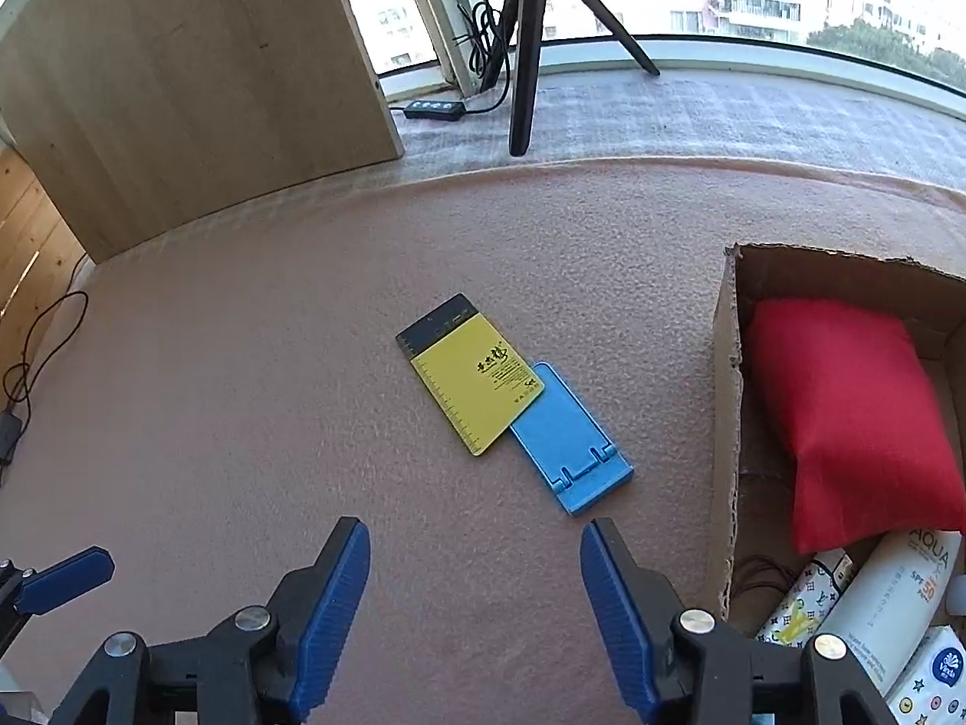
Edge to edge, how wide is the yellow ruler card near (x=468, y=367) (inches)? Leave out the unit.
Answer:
2.0
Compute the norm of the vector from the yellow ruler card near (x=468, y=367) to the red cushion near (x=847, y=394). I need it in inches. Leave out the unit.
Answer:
7.5
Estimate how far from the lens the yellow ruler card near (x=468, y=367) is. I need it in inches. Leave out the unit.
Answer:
10.2
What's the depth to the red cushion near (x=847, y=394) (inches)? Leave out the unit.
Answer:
5.6
